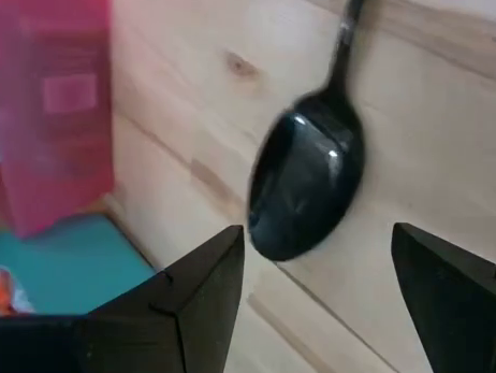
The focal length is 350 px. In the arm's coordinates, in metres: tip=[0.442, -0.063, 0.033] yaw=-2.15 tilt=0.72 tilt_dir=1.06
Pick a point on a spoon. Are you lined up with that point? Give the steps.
Spoon: at (305, 176)
Going straight down, the gripper lands at: (385, 202)
Offset right in the picture: about -0.025 m
Offset up in the picture: about 0.010 m
Picture right, in the arm's axes = (cos(yaw), sin(yaw)) = (cos(-2.15), sin(-2.15)) = (-0.547, -0.837)
Picture up, in the arm's axes = (-sin(yaw), cos(yaw)) = (0.837, -0.547)
Move = offset right * picture right + offset up * picture up = -0.025 * (-0.547, -0.837) + 0.010 * (0.837, -0.547) = (0.022, 0.015) m
Goal = tip + move = (0.442, -0.063) + (0.022, 0.015) = (0.464, -0.048) m
Length of the move = sqrt(0.022^2 + 0.015^2) = 0.027 m
Lined up (within 0.02 m)? 0.027 >= 0.02, so no
